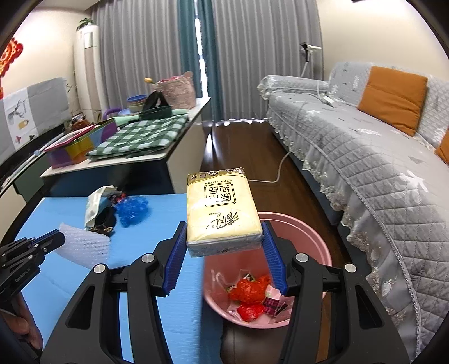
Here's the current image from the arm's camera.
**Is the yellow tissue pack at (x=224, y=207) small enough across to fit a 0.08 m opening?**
Yes

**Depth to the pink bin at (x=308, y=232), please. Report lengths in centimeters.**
Around 32.1 cm

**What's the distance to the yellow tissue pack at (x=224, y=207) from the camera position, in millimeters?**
Around 123 mm

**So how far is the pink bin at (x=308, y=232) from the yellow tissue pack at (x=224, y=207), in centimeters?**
Around 27.9 cm

